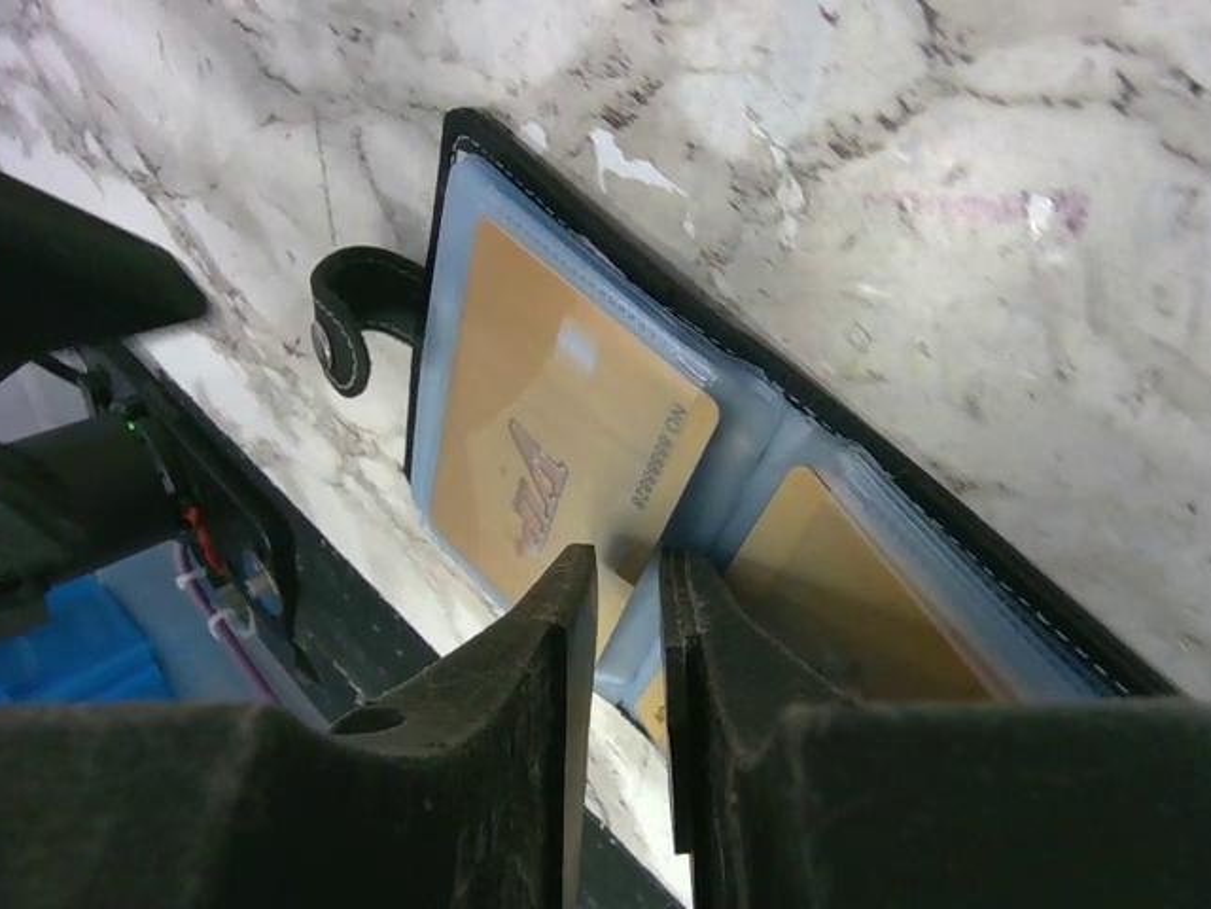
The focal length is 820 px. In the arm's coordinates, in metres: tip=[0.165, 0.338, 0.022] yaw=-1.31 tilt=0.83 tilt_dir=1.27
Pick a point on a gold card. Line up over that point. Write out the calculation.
Gold card: at (578, 421)
Where the gripper would land: (635, 559)
Error right in the image: about -0.012 m
Error up in the image: about 0.024 m
Image right, in the arm's axes = (cos(yaw), sin(yaw)) = (cos(-1.31), sin(-1.31)) = (0.258, -0.966)
Image up, in the arm's axes = (-sin(yaw), cos(yaw)) = (0.966, 0.258)
Move = error right * image right + error up * image up = -0.012 * (0.258, -0.966) + 0.024 * (0.966, 0.258) = (0.020, 0.018) m
Target = tip + move = (0.165, 0.338) + (0.020, 0.018) = (0.185, 0.356) m
Length of the move = sqrt(0.020^2 + 0.018^2) = 0.027 m
Lined up already (within 0.02 m)? 0.027 >= 0.02, so no
